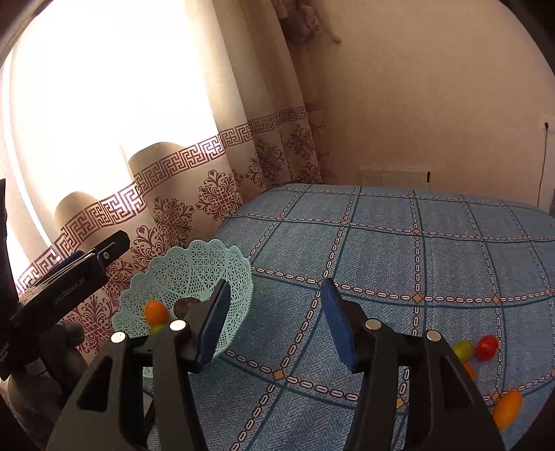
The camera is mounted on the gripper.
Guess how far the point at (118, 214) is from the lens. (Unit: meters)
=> The camera is 0.275 meters from the point at (118, 214).
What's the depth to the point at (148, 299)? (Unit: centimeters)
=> Close to 28.2 centimeters.
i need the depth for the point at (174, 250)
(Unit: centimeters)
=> Approximately 31.9 centimeters.
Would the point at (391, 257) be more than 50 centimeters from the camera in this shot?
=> No
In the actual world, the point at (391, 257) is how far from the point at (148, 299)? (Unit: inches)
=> roughly 14.7 inches
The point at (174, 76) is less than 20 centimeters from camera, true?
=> No
